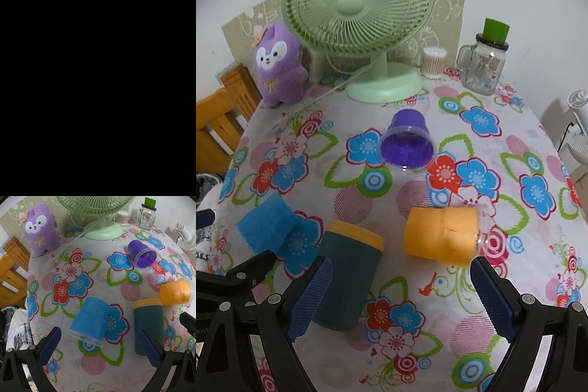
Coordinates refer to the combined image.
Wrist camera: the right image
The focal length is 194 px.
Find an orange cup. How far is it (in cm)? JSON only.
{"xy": [441, 236], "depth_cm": 18.0}
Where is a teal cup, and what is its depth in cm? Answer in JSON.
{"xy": [347, 274], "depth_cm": 17.2}
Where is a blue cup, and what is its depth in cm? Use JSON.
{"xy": [265, 225], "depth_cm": 19.0}
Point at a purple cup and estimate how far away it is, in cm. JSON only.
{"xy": [407, 144], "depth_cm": 29.2}
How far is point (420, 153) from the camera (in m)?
0.28
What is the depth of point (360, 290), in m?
0.18
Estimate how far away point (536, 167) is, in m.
0.29
